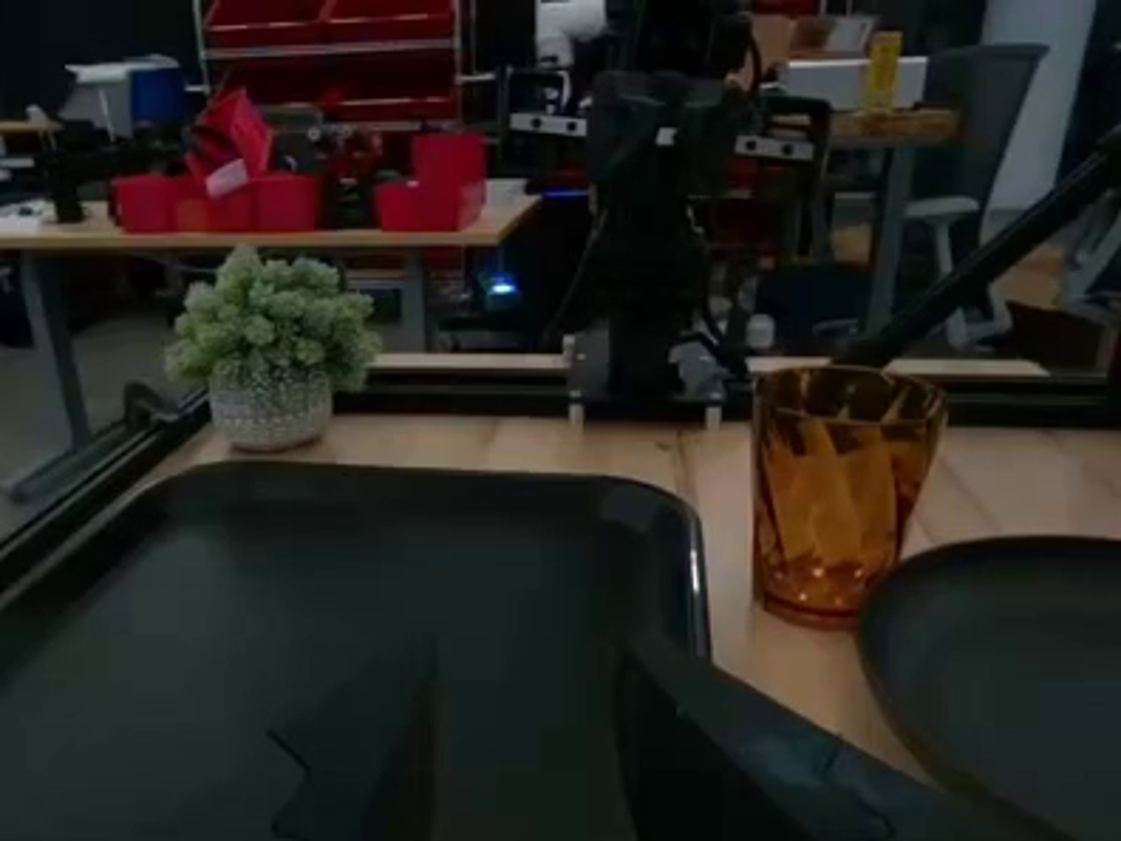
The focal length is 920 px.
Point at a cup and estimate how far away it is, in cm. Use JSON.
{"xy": [856, 462], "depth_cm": 41.6}
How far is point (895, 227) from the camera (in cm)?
203.0
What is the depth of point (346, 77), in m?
3.568
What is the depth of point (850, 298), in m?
2.261
